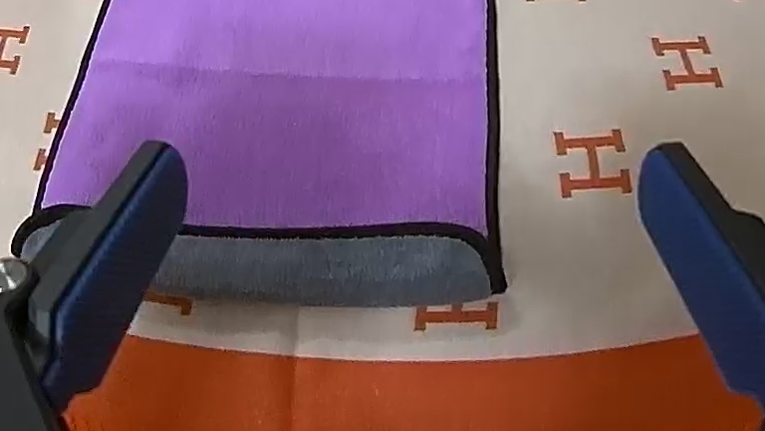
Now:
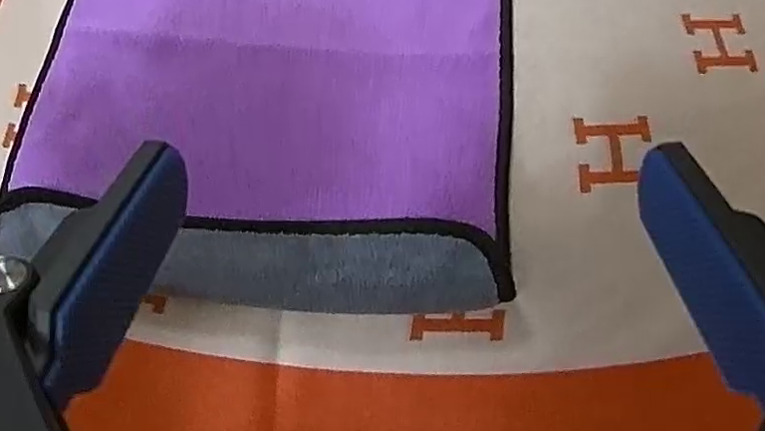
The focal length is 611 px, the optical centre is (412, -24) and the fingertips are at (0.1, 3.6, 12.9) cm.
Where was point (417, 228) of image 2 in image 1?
[418, 231]
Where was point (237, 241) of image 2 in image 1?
[255, 247]
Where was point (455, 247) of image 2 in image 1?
[452, 246]
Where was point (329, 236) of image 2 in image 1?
[339, 240]
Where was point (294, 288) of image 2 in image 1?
[308, 286]
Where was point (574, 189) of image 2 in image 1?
[556, 194]
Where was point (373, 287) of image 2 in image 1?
[379, 283]
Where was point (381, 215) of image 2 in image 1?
[384, 220]
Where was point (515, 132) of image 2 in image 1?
[502, 145]
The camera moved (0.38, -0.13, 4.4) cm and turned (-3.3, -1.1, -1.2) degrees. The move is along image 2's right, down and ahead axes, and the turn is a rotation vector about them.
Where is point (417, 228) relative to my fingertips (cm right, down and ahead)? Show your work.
In image 1: (418, 231)
Lens distortion: large, but it mostly cancels out here
Corrected for the turn = (418, 231) rotated by (3.3, 1.1, 1.2) degrees = (425, 191)
Shift in y = 191 − 228 = -37 px
Pixels from centre = 191 − (-24) = 215 px
Depth = (focal length × move down − pixels from centre × move ahead) ÷ shift = (611 × (-0.13) − 215 × 4.4) ÷ (-37) = (-79.43 − 946) ÷ (-37) = -1025.43 ÷ (-37) = 27.7 cm
Right of the camera ≈ 0.2 cm
Down from the camera ≈ 12.2 cm
Offset = (right, down, depth) − fingertips = (0.2, 12.2, 27.7) − (0.1, 3.6, 12.9) = (0.1, 8.6, 14.8) cm
Between the fingers? no
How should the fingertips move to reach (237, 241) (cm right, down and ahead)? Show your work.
In image 1: (255, 247)
Lens distortion: large, but it mostly cancels out here
Corrected for the turn = (255, 247) rotated by (3.3, 1.1, 1.2) degrees = (266, 202)
Shift in y = 202 − 241 = -39 px
Pixels from centre = 202 − (-24) = 226 px
Depth = (focal length × move down − pixels from centre × move ahead) ÷ shift = (611 × (-0.13) − 226 × 4.4) ÷ (-39) = (-79.43 − 994.4) ÷ (-39) = -1073.83 ÷ (-39) = 27.5 cm
Right of the camera ≈ -8.7 cm
Down from the camera ≈ 13.2 cm
Offset = (right, down, depth) − fingertips = (-8.7, 13.2, 27.5) − (0.1, 3.6, 12.9) = (-8.8, 9.6, 14.6) cm
Between the fingers? no
